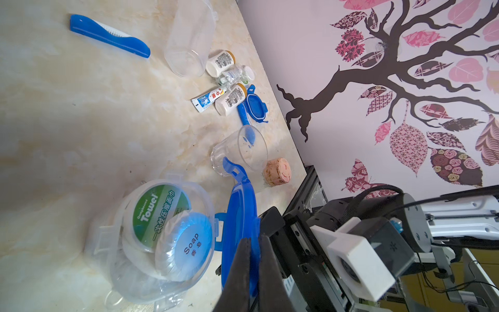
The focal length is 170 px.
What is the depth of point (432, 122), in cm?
52.7
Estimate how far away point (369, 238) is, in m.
0.124
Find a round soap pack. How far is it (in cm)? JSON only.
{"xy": [189, 243], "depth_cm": 12.7}
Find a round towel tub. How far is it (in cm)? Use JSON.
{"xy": [155, 210], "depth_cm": 12.3}
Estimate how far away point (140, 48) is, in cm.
29.4
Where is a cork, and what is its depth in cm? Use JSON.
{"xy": [278, 171], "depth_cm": 32.3}
